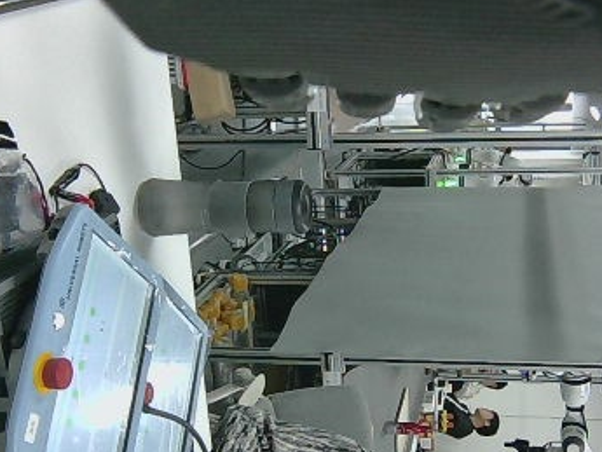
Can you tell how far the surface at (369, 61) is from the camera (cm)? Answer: The depth is 10.0 centimetres.
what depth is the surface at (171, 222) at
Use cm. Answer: That's 112.2 centimetres.
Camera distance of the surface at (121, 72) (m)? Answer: It's 1.063 metres away.
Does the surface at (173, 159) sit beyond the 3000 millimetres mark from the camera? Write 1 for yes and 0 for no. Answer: 0
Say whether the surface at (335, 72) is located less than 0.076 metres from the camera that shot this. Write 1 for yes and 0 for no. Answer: 0
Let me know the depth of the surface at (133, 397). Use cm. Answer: Somewhere near 89.1 centimetres.
